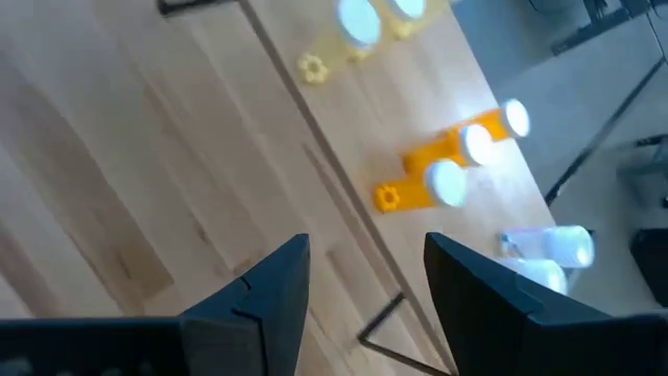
Query: fingertips to the yellow bottle at (x=434, y=189) under 15cm?
(A) Yes
(B) No
Result: (A)
